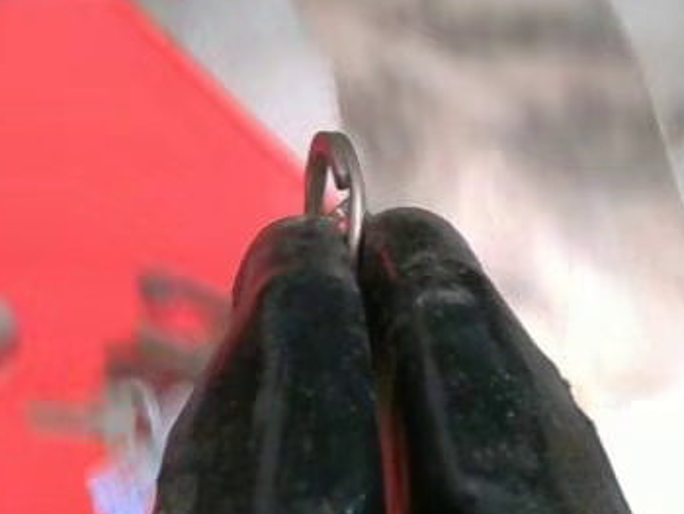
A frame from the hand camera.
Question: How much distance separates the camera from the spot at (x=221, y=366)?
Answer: around 0.065 metres

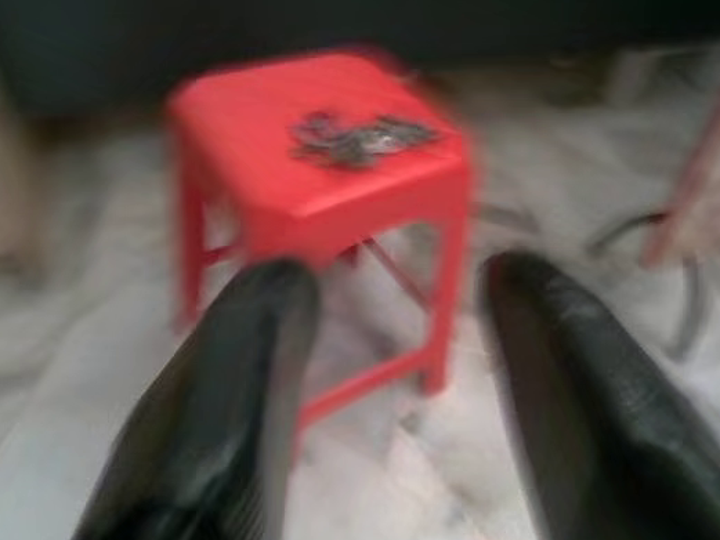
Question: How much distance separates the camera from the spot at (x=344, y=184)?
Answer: around 0.518 metres

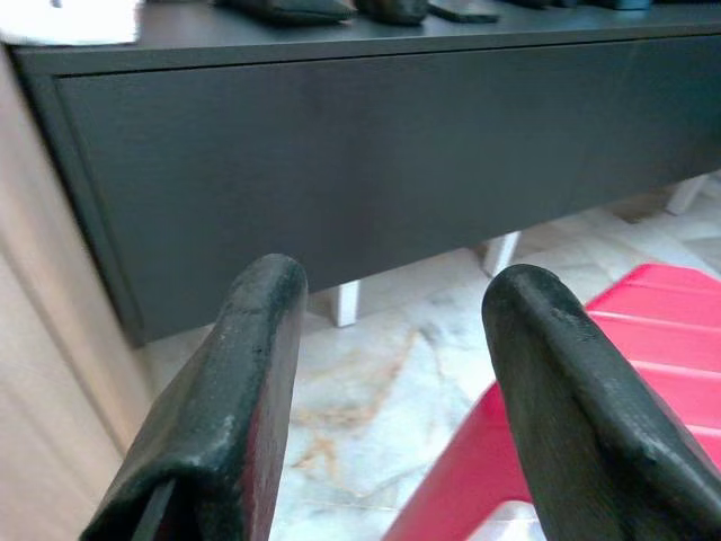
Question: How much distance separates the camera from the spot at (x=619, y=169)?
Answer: around 0.902 metres

